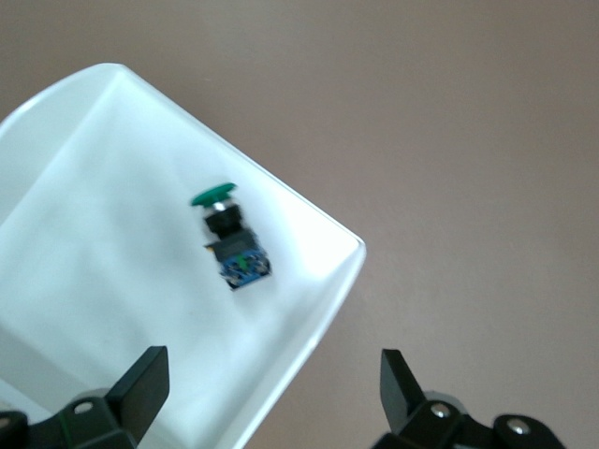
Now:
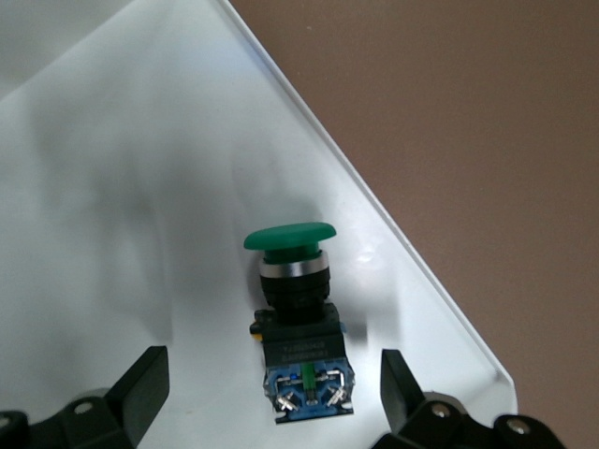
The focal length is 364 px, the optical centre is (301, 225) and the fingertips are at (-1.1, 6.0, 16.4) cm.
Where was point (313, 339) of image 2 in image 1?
[238, 241]
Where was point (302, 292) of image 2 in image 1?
[226, 219]
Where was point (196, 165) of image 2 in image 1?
[155, 175]
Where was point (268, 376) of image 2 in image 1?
[220, 267]
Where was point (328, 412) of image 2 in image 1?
[256, 277]
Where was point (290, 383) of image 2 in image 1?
[233, 268]
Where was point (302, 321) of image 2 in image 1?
[230, 234]
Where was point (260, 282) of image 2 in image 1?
[205, 222]
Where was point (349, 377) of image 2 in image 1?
[263, 256]
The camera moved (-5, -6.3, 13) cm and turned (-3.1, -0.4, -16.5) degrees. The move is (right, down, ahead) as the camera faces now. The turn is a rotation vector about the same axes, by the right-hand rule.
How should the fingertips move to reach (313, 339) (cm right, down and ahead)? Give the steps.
Same point in image 1: (238, 241)
Lens distortion: small
Without the rotation = (238, 241) rotated by (3.1, 0.4, 16.5) degrees = (241, 203)
Shift in y = 203 - 339 = -136 px
Pixels from centre = 203 - 225 = -22 px
Depth = (focal length * move down - pixels from centre * move ahead) / shift = (364 * (-6.3) - (-22) * 13) / (-136) = (-2293.2 - (-286)) / (-136) = -2007.2 / (-136) = 14.8 cm
Right of the camera = (x - centre x) * depth / focal length = (313 - 301) * 14.8 / 364 = 0.5 cm
Down from the camera = (y - centre y) * depth / focal length = (339 - 225) * 14.8 / 364 = 4.6 cm
Offset = (right, down, depth) - fingertips = (0.5, 4.6, 14.8) - (-1.1, 6.0, 16.4) = (1.6, -1.4, -1.6) cm
Between the fingers? maybe
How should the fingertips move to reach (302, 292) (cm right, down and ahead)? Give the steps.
Same point in image 1: (226, 219)
Lens distortion: small
Without the rotation = (226, 219) rotated by (3.1, 0.4, 16.5) degrees = (236, 179)
Shift in y = 179 - 292 = -113 px
Pixels from centre = 179 - 225 = -46 px
Depth = (focal length * move down - pixels from centre * move ahead) / shift = (364 * (-6.3) - (-46) * 13) / (-113) = (-2293.2 - (-598)) / (-113) = -1695.2 / (-113) = 15.0 cm
Right of the camera = (x - centre x) * depth / focal length = (302 - 301) * 15.0 / 364 = 0.0 cm
Down from the camera = (y - centre y) * depth / focal length = (292 - 225) * 15.0 / 364 = 2.8 cm
Offset = (right, down, depth) - fingertips = (0.0, 2.8, 15.0) - (-1.1, 6.0, 16.4) = (1.1, -3.2, -1.4) cm
Between the fingers? no
